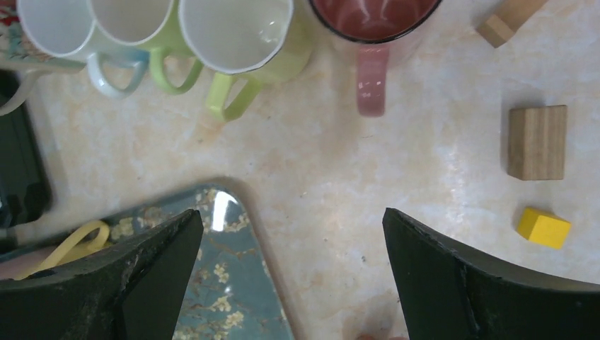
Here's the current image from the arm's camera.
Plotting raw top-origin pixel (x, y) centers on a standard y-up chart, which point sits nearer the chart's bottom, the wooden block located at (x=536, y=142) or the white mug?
The white mug.

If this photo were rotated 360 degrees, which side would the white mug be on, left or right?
Left.

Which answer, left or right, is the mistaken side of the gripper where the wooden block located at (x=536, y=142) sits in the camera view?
Left.

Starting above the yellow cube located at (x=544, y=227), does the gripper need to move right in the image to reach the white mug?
No.

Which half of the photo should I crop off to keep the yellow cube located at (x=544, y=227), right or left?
Left.

